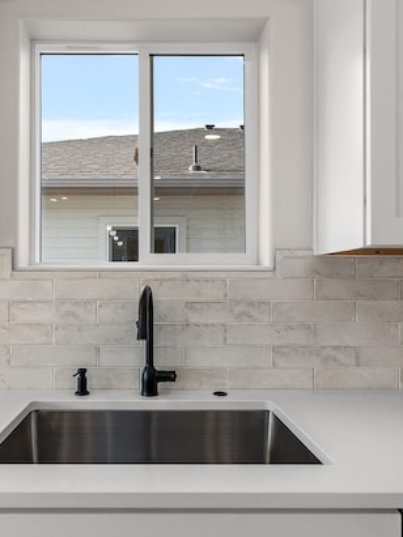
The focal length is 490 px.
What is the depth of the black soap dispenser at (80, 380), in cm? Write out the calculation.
Edge pixels: (79, 368), (82, 396)
True size ≈ 9.5 cm
Size in the image = sqrt((82 - 79)^2 + (396 - 368)^2) = 28 px
Depth = focal length * true size / size in the image = 490 * 9.5 / 28 = 166.2 cm
